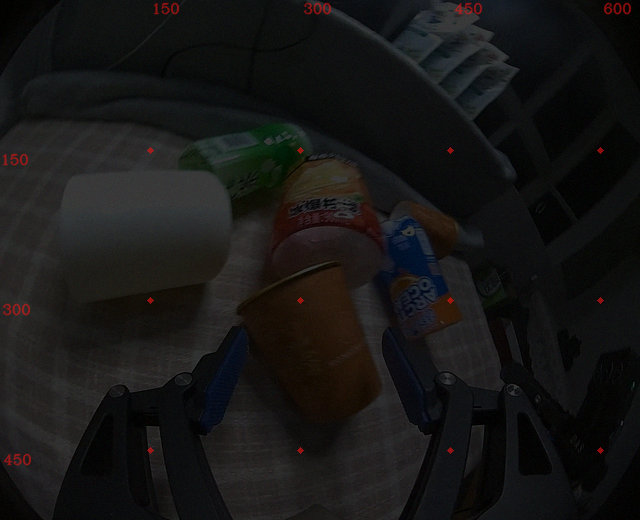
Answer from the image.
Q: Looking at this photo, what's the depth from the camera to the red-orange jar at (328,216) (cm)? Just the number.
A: 14.7
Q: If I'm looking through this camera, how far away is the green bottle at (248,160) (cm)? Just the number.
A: 17.2
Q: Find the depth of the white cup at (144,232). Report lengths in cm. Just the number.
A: 9.5
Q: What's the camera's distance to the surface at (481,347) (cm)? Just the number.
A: 31.8
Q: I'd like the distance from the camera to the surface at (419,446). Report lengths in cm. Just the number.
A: 17.4
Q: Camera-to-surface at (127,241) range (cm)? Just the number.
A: 8.9
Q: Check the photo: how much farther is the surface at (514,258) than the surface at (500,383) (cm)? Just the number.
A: 31.3
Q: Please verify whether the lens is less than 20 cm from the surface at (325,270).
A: yes
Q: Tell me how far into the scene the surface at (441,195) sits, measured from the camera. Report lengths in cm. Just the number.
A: 39.5
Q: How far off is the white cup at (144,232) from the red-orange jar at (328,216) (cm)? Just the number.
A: 10.3
